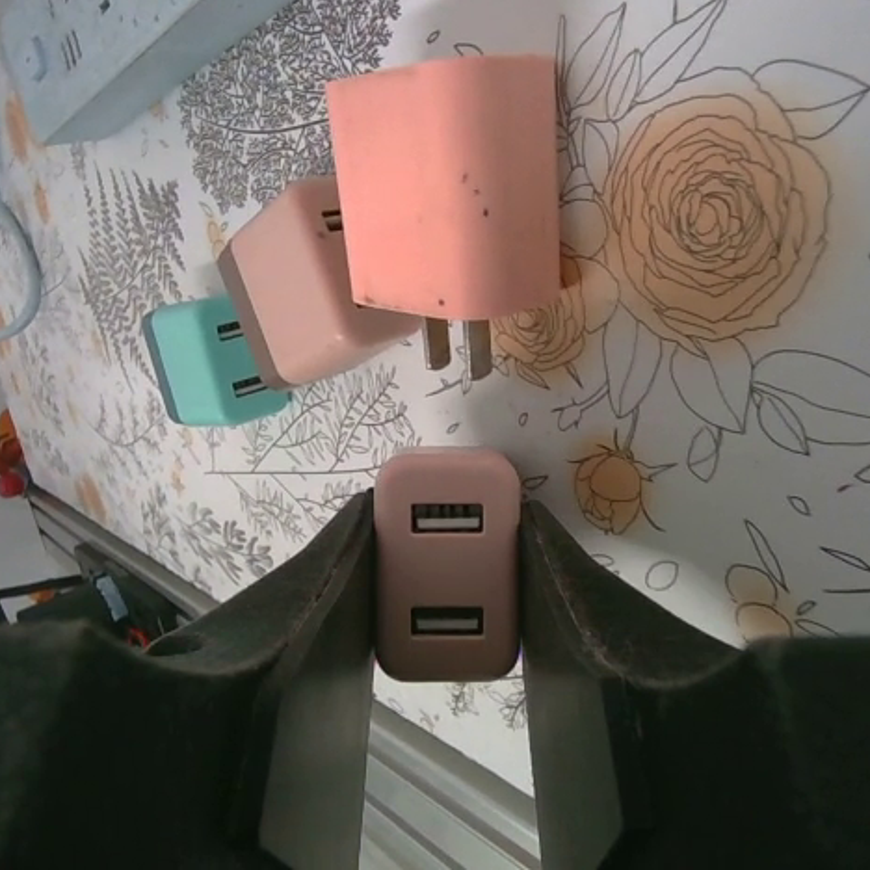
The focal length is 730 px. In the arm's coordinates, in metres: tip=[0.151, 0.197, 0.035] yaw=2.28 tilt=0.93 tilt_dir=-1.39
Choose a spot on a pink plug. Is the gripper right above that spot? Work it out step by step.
Pink plug: pixel (447, 592)
Spot straight below the gripper: (534, 475)
Gap right in the picture ≈ 0.018 m (as if seen from straight overhead; perspective puts the point's pixel left of the landing spot)
Gap up in the picture ≈ 0.000 m
Picture right, in the arm's axes = (cos(yaw), sin(yaw)) = (cos(2.28), sin(2.28)) = (-0.651, 0.759)
Picture up, in the arm's axes = (-sin(yaw), cos(yaw)) = (-0.759, -0.651)
Move = gap right * picture right + gap up * picture up = 0.018 * (-0.651, 0.759) + 0.000 * (-0.759, -0.651) = (-0.012, 0.014) m
New position = tip + move = (0.151, 0.197) + (-0.012, 0.014) = (0.139, 0.211) m
Distance to move = sqrt((-0.012)^2 + 0.014^2) = 0.018 m
Lined up (within 0.02 m)? 0.018 < 0.02, so yes
